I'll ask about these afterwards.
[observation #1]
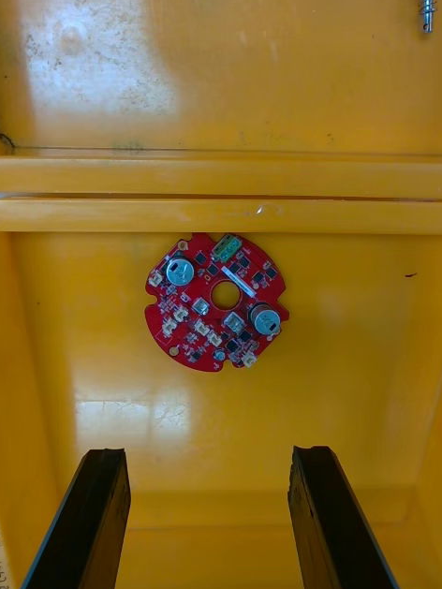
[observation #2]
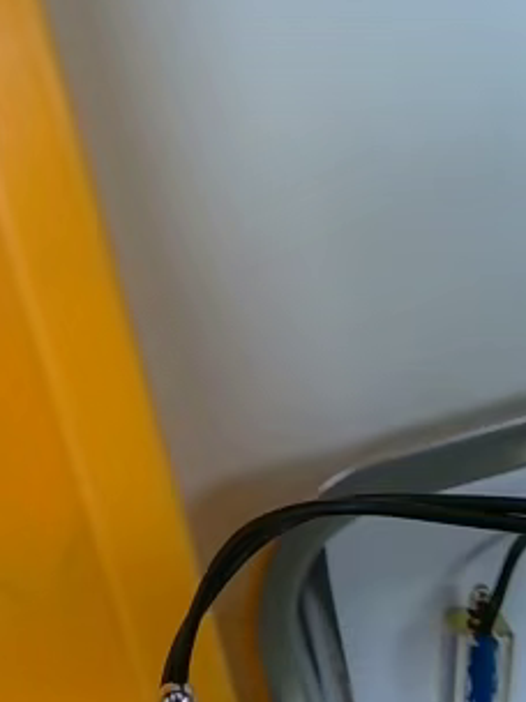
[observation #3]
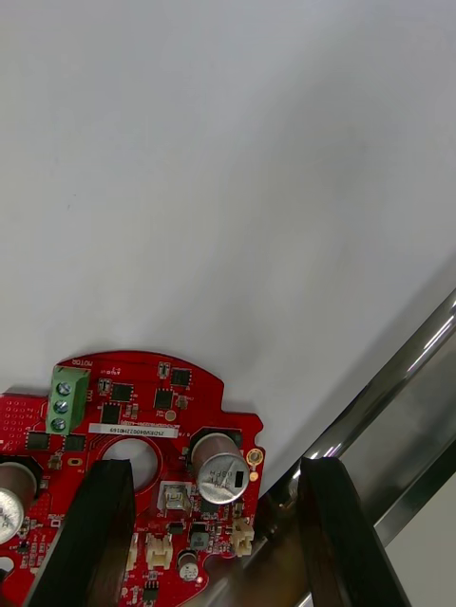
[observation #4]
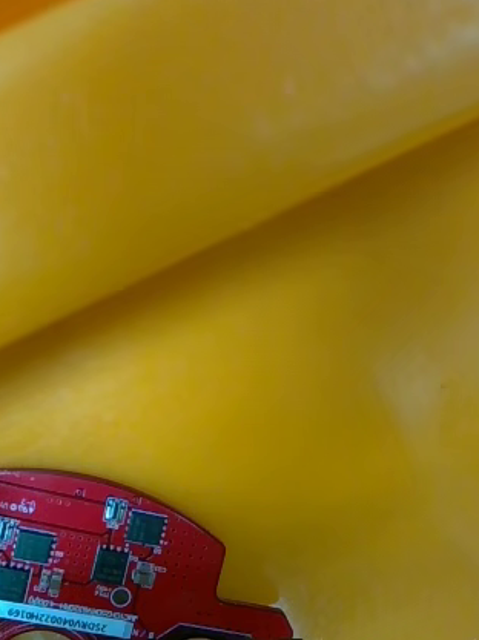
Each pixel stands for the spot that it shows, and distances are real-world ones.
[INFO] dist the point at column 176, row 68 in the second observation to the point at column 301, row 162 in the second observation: 0.04 metres
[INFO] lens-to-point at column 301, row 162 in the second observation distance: 0.22 metres
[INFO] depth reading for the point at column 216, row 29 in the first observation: 0.19 metres
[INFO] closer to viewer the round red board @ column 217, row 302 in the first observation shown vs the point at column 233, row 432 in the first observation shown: the round red board @ column 217, row 302 in the first observation shown
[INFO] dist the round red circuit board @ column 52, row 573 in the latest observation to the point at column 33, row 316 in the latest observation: 0.05 metres
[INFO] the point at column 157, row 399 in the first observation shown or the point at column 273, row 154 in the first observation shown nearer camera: the point at column 273, row 154 in the first observation shown
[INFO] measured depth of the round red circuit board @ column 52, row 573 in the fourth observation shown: 0.10 metres
